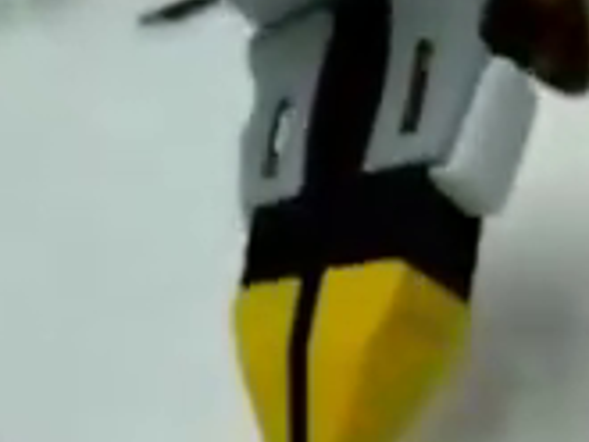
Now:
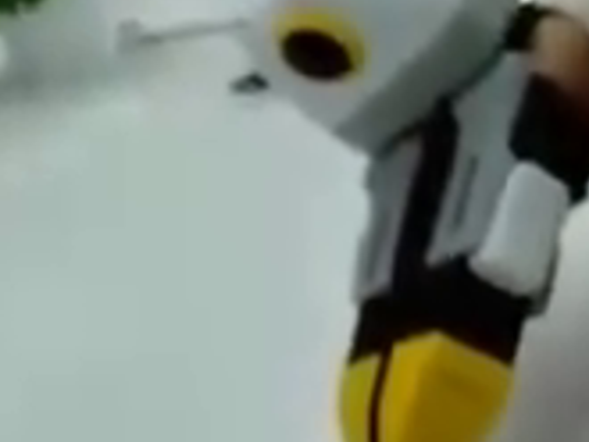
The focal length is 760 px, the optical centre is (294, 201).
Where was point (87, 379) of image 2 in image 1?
out of view
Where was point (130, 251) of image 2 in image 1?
[10, 167]
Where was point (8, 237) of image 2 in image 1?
out of view
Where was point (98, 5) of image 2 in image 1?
out of view
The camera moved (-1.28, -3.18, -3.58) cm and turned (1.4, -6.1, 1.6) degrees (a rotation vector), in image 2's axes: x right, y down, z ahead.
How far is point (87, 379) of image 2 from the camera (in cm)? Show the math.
Same point in image 1: out of view, so can't triangulate
Depth ≈ 29.6 cm
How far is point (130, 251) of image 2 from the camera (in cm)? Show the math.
Same point in image 1: (10, 167)
Lens distortion: too large to triangulate
Depth ≈ 40.2 cm
